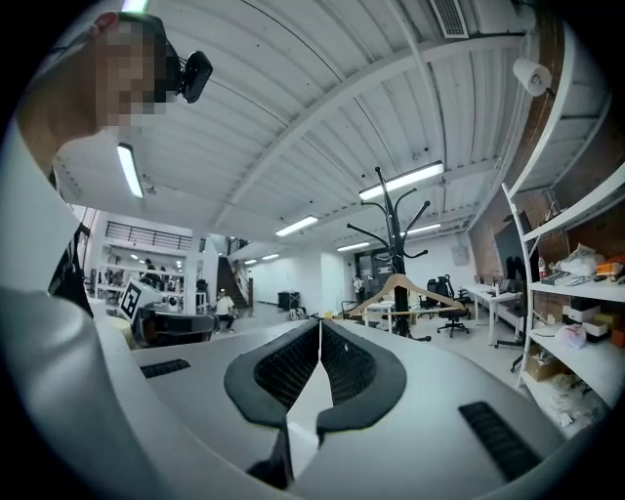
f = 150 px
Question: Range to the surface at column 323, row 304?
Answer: That's 436.5cm.

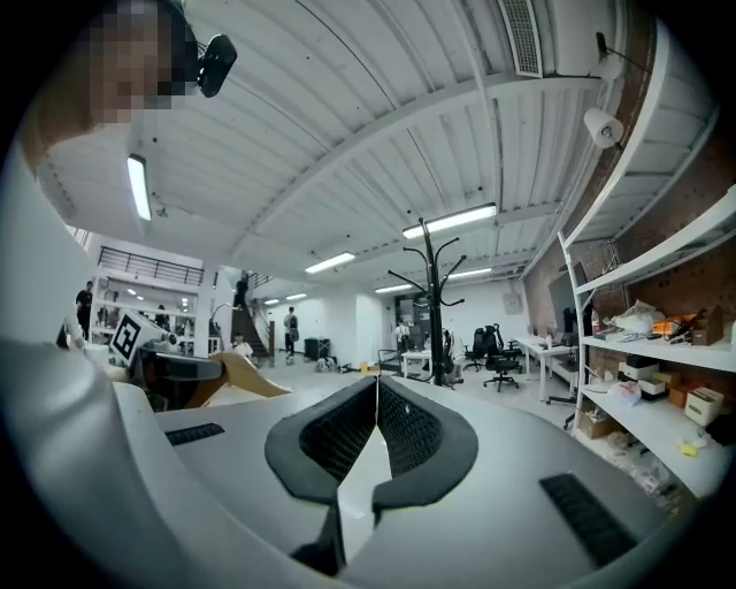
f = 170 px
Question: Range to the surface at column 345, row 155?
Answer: That's 124.3cm.

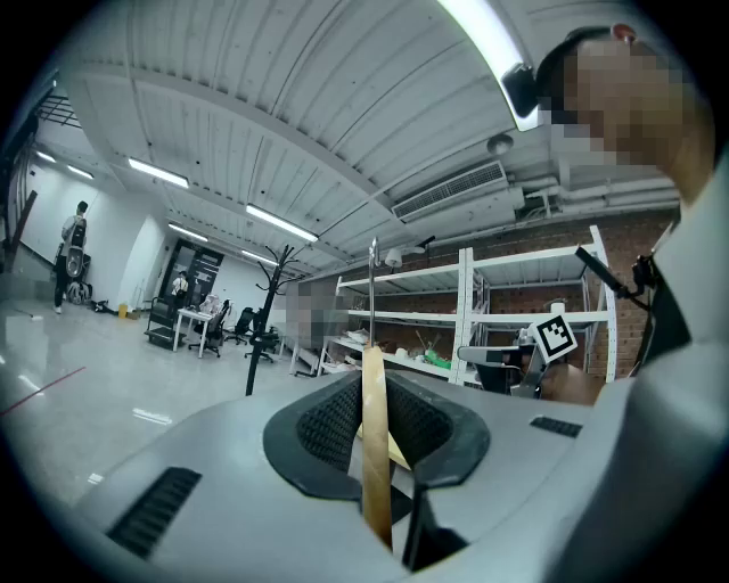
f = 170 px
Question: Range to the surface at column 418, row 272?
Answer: That's 165.6cm.

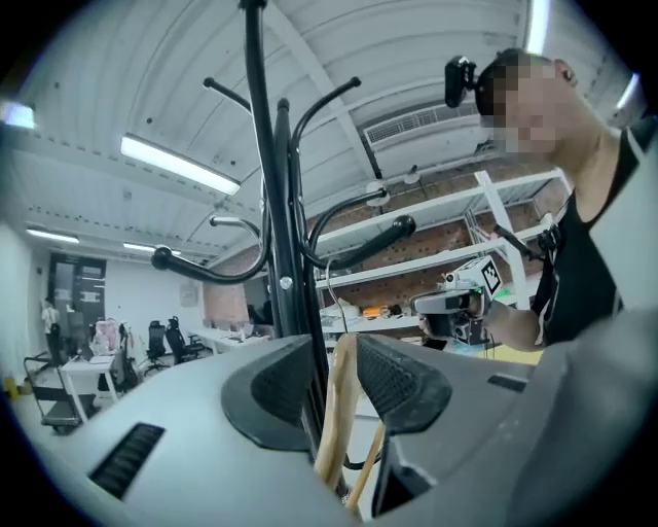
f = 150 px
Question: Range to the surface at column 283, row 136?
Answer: That's 19.7cm.

